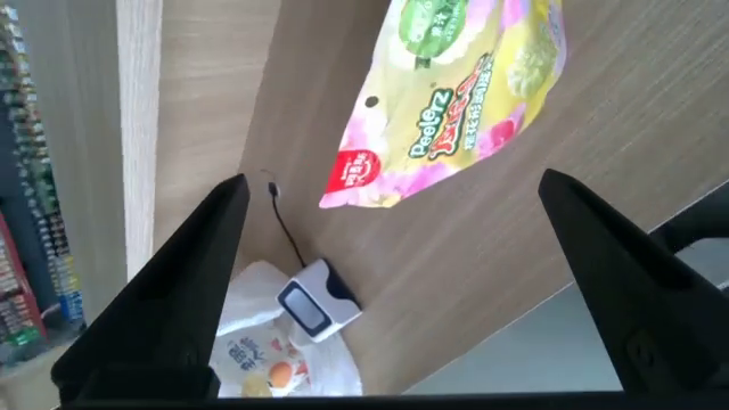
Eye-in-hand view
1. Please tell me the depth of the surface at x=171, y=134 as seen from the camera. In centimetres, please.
49 centimetres
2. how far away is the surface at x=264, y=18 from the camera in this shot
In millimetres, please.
453 millimetres
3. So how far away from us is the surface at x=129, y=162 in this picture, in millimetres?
274 millimetres
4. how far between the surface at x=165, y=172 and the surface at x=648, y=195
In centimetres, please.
58 centimetres
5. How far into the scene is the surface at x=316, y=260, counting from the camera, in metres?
0.62 metres
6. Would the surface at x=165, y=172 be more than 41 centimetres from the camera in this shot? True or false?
true
